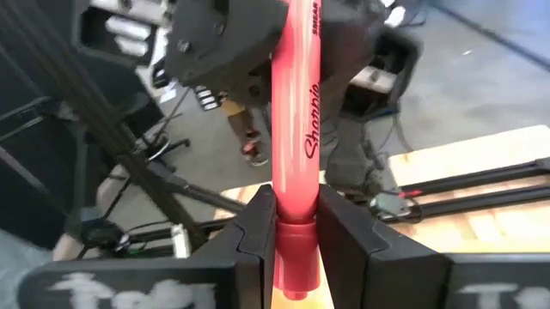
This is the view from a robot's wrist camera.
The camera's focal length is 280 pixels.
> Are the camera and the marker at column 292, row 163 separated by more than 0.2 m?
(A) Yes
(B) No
B
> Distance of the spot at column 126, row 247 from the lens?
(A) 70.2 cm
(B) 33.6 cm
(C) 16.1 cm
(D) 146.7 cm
A
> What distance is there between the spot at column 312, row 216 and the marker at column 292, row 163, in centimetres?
2.0 cm
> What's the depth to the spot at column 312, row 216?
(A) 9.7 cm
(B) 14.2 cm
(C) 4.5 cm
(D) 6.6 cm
A
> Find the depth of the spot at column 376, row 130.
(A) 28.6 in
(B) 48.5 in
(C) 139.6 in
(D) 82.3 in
D
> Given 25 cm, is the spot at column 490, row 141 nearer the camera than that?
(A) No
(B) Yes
A
